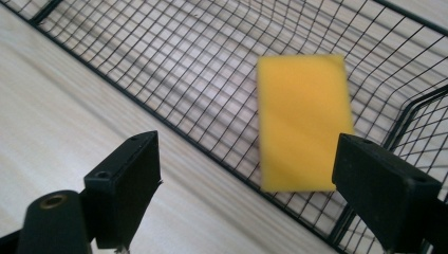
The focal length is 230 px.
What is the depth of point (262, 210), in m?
0.19
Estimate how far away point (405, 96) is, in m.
0.21
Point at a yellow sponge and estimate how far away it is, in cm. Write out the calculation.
Pixel: (303, 122)
Edge pixels: (303, 55), (308, 192)
Size in the image = sqrt((308 - 303)^2 + (192 - 55)^2) = 137 px
Real size: about 10.7 cm
Depth = focal length * real size / size in the image = 230 * 10.7 / 137 = 18.0 cm
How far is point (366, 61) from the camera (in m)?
0.21
